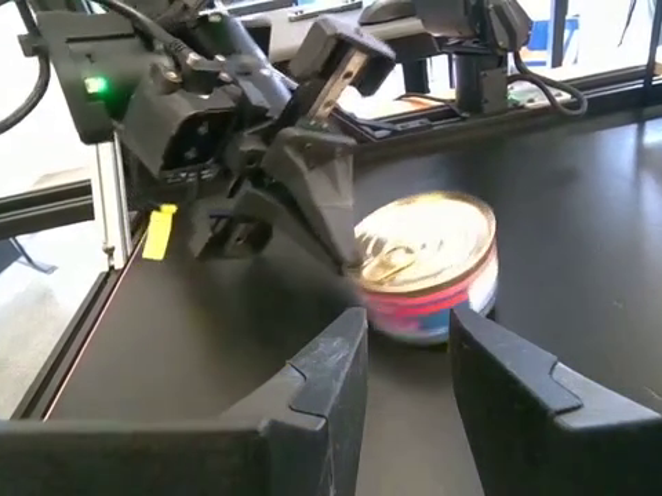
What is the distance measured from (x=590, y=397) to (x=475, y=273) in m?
0.168

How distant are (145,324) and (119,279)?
0.084 metres

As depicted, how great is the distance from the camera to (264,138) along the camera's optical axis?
27.1cm

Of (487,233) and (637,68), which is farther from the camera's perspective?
(637,68)

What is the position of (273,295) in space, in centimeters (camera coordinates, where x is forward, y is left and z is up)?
(31.1, 3.8, -3.3)

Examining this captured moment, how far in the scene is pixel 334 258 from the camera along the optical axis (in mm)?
254

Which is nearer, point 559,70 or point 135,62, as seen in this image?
point 135,62

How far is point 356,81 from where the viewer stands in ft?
0.872

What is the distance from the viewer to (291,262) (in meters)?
0.341

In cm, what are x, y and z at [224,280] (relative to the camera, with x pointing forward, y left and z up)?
(34.1, 7.9, -2.4)

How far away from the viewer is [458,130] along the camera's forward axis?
0.465 meters

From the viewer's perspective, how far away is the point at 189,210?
462 millimetres

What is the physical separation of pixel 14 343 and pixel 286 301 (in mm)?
1669

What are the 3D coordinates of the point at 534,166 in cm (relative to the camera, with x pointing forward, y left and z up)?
(38.7, -18.3, 7.4)

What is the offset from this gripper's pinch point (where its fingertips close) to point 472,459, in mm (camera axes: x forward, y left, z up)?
(76, -40, -71)

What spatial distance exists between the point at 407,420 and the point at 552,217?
0.649 feet

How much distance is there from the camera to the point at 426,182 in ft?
1.321

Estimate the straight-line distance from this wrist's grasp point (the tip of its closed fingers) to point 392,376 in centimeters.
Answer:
13.2

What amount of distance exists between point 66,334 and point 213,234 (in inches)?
5.03

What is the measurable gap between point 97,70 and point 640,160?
406mm

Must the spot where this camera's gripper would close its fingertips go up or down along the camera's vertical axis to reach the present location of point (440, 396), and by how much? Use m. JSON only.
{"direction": "down", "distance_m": 0.053}

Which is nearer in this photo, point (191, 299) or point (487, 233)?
point (487, 233)

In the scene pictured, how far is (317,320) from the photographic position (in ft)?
0.919

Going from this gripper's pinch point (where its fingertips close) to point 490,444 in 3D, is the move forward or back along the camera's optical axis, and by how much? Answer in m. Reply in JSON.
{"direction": "back", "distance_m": 0.031}

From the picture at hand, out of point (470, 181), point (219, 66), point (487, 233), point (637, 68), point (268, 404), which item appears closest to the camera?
point (268, 404)

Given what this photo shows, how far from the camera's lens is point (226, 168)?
29.1cm

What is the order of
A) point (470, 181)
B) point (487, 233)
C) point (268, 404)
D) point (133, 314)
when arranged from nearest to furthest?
point (268, 404) → point (487, 233) → point (133, 314) → point (470, 181)
